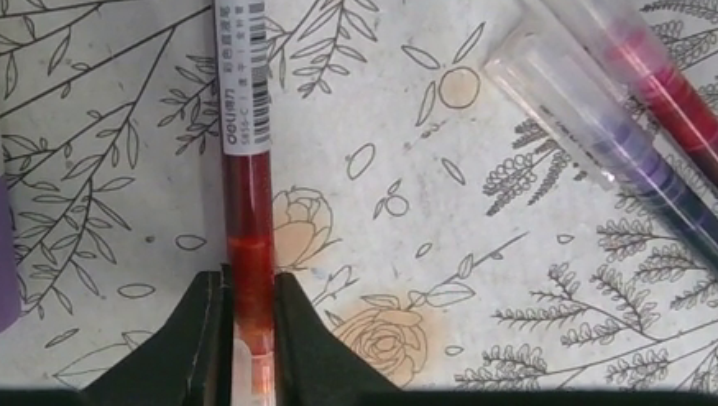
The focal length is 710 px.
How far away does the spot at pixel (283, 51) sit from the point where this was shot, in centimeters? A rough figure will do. It's about 14 centimeters away.
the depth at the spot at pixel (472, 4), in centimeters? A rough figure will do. Roughly 15 centimeters.
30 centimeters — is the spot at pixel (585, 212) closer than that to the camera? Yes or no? Yes.
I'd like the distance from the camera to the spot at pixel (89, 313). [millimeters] Roughly 143 millimeters from the viewpoint.
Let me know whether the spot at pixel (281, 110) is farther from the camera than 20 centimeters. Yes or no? No.
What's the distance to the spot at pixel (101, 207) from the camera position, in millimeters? Close to 136 millimeters.
